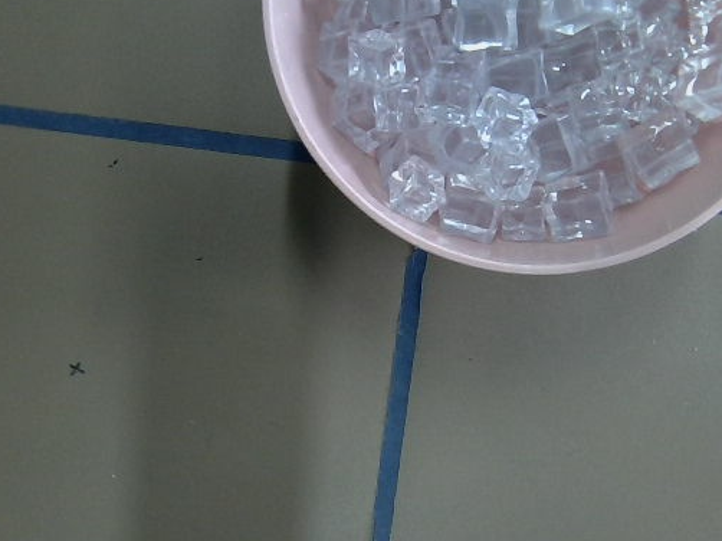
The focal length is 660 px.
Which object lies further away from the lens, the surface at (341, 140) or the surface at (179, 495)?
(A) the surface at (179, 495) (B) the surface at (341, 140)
A
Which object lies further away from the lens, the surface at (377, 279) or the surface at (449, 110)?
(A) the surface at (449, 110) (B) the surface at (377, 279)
B
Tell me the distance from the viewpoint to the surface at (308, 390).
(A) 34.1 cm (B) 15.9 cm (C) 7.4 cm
A
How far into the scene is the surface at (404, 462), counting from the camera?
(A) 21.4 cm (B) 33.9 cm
B
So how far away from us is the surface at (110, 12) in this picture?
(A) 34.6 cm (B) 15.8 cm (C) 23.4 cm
A
